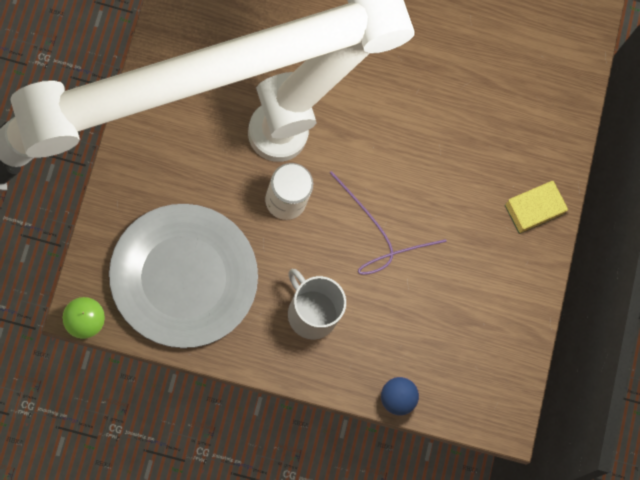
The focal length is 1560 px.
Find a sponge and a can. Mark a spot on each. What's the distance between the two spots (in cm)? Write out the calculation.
Sponge: at (536, 207), depth ≈ 283.5 cm
Can: at (289, 191), depth ≈ 270.5 cm
Gap across the image ≈ 44.7 cm
Depth gap = 283.5 - 270.5 = 13.0 cm
Total distance = √(gap across the image² + depth gap²) = √(44.7² + 13.0²) = 46.6 cm
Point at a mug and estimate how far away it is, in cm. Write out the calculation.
Pixel: (315, 305)
Edges: (316, 338), (317, 277)
Size in pixels = √((317 - 316)² + (338 - 277)²) = 61 px
True size ≈ 10.7 cm
Distance = focal length × true size / size in pixels = 1560 × 10.7 / 61 = 273.6 cm
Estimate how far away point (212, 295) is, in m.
2.75
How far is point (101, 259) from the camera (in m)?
2.74
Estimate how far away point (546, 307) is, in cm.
282.6
